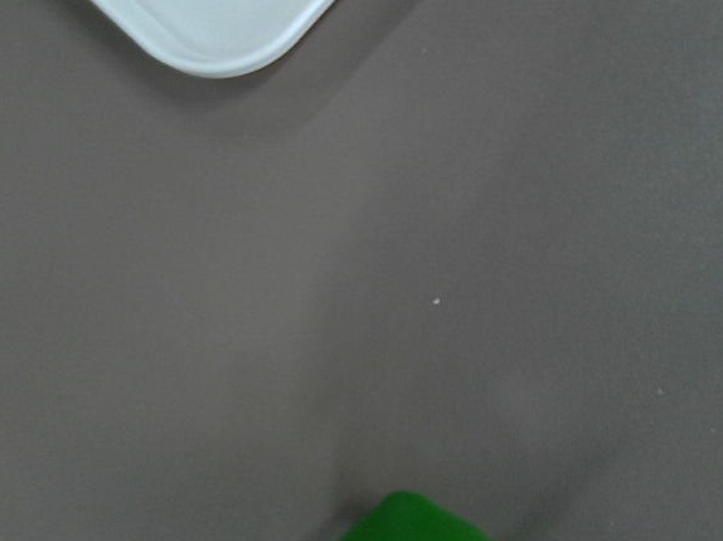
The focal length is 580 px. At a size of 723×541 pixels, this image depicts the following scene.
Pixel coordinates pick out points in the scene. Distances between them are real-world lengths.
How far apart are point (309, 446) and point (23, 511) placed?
9.7cm

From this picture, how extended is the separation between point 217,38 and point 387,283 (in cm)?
10.0

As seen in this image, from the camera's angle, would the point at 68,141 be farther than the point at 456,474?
Yes

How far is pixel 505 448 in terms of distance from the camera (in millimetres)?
170

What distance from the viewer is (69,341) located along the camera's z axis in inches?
7.61

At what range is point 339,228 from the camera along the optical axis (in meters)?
0.183

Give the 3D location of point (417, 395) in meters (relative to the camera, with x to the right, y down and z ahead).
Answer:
(0.017, 0.037, 0.175)

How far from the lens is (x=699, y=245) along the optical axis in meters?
0.167

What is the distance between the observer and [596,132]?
174 millimetres

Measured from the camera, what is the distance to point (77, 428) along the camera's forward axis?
7.49 inches

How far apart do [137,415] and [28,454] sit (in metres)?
0.040

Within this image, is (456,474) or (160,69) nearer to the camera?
(456,474)

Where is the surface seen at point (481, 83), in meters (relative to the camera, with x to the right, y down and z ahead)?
(0.038, -0.059, 0.181)

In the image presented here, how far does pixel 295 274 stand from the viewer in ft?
0.604

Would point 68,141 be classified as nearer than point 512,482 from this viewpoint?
No

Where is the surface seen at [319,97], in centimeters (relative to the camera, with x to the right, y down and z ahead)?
(-1.4, -5.6, 18.8)

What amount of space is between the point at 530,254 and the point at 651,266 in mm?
34

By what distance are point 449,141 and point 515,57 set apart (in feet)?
0.110

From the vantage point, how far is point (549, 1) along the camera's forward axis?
180 millimetres

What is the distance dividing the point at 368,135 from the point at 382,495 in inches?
4.34

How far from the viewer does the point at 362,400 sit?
0.177 meters
